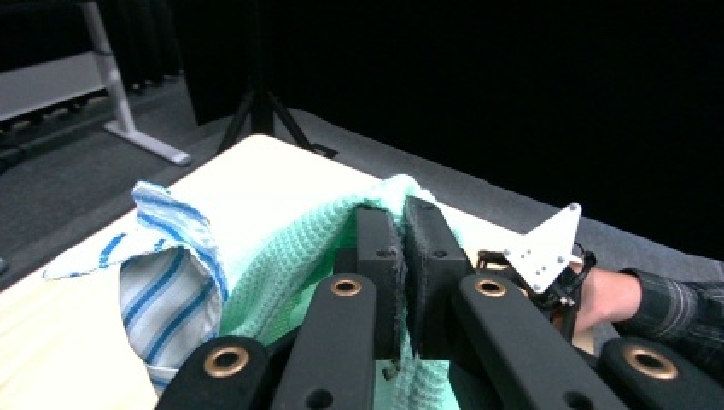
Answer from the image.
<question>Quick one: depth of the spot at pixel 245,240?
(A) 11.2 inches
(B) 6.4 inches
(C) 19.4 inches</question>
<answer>(C) 19.4 inches</answer>
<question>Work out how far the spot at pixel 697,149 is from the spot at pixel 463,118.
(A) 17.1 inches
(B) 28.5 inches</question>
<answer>(B) 28.5 inches</answer>
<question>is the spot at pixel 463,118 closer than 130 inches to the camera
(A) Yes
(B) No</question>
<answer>(A) Yes</answer>
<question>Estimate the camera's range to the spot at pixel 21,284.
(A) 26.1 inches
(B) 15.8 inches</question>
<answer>(B) 15.8 inches</answer>
